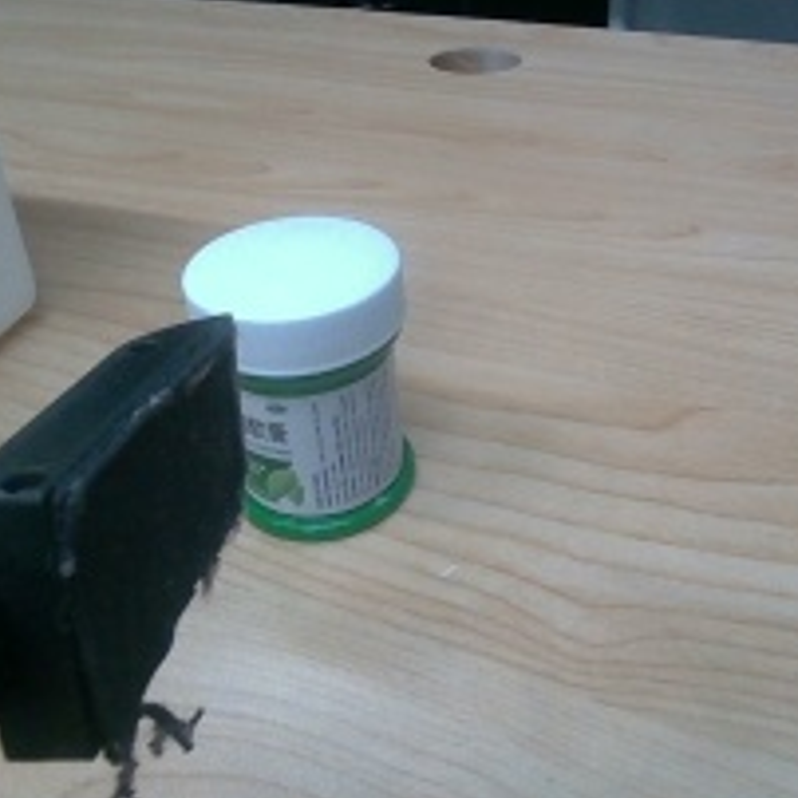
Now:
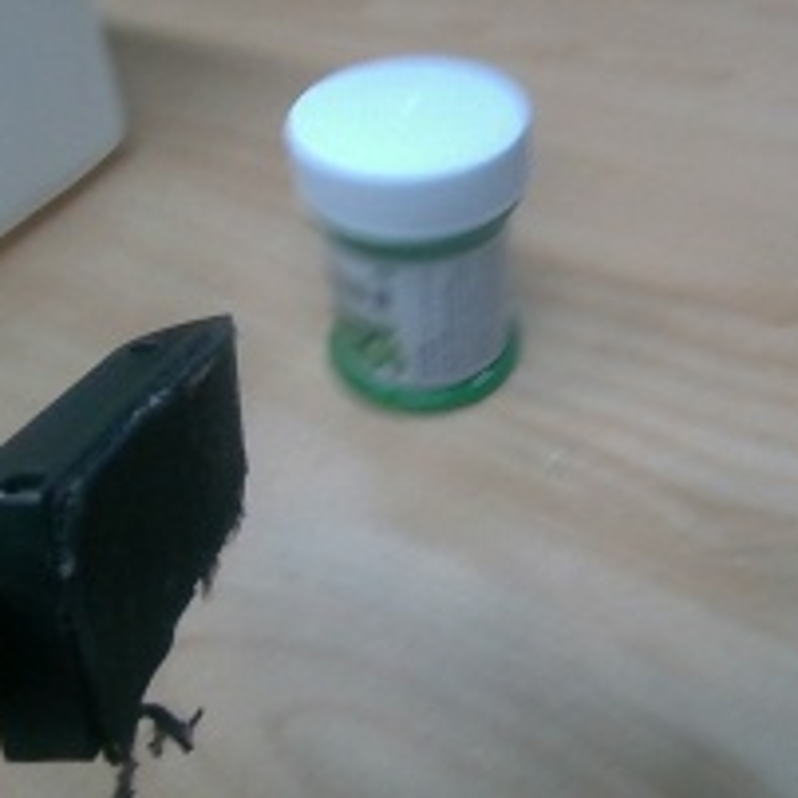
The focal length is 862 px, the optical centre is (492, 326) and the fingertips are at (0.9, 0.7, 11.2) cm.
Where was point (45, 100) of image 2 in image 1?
out of view
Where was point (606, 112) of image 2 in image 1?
[491, 252]
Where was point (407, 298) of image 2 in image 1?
[299, 431]
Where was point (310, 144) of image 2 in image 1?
[204, 293]
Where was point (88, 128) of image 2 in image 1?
[0, 291]
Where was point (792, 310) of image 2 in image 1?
[663, 418]
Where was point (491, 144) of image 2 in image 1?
[370, 282]
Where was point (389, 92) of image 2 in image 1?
[276, 243]
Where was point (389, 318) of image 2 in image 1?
[283, 452]
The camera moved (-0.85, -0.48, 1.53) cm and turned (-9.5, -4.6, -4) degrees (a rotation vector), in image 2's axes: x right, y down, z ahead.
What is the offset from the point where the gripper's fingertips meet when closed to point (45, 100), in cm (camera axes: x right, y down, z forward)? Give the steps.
Match in image 1: out of view, so can't triangulate
Depth by eye ≈ 19.9 cm
Right of the camera = (x - centre x) * depth / focal length = (45 - 492) * 19.9 / 862 = -10.3 cm
Down from the camera = (y - centre y) * depth / focal length = (100 - 326) * 19.9 / 862 = -5.2 cm
Offset = (right, down, depth) - fingertips = (-10.3, -5.2, 19.9) - (0.9, 0.7, 11.2) = (-11.2, -5.9, 8.7) cm
Between the fingers? no
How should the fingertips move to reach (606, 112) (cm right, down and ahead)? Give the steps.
Match in image 1: (491, 252)
Lens distortion: small
With the camera's turn undone = (491, 252) rotated by (9.5, 4.6, 4) degrees = (572, 107)
Disparity in x = 572 - 606 = -34 px
Pixels from centre = 572 - 492 = 80 px
Depth = (focal length * move right - pixels from centre * move ahead) / disparity = (862 * (-0.85) - 80 * 1.53) / (-34) = (-732.7 - 122.4) / (-34) = -855.1 / (-34) = 25.2 cm
Right of the camera = (x - centre x) * depth / focal length = (606 - 492) * 25.2 / 862 = 3.3 cm
Down from the camera = (y - centre y) * depth / focal length = (112 - 326) * 25.2 / 862 = -6.3 cm
Offset = (right, down, depth) - fingertips = (3.3, -6.3, 25.2) - (0.9, 0.7, 11.2) = (2.4, -7.0, 14.0) cm
Between the fingers? no
